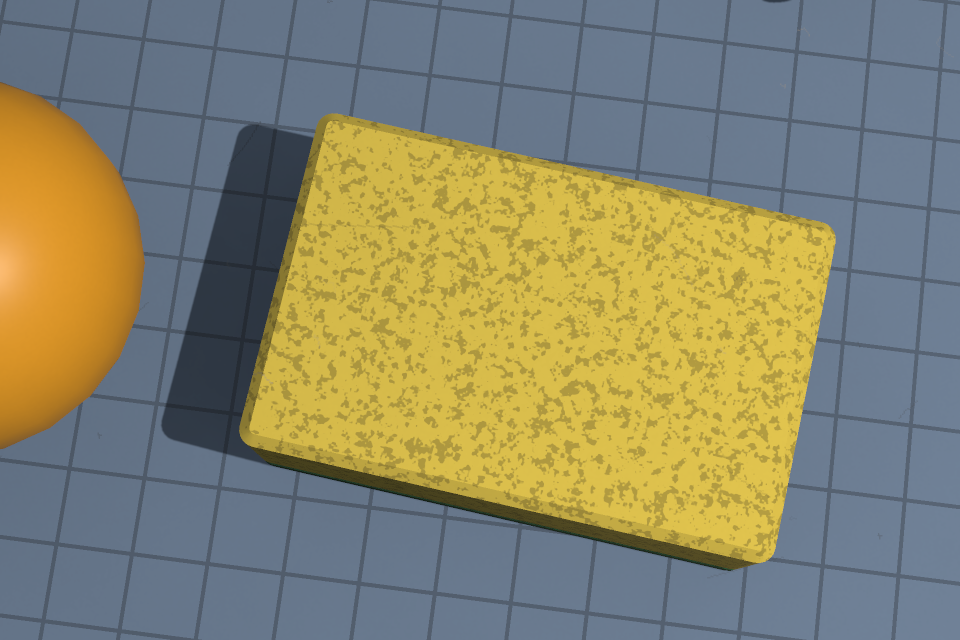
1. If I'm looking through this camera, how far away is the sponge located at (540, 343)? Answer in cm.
That's 30.1 cm.
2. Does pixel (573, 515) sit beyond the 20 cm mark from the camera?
Yes
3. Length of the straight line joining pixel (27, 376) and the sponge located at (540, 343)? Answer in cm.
Estimated: 8.7 cm.
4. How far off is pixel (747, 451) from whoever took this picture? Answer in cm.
The depth is 29.8 cm.
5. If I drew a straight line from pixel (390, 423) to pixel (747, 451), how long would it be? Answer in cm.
roughly 6.2 cm
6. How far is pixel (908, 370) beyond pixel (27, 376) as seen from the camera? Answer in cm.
5.0 cm more distance.
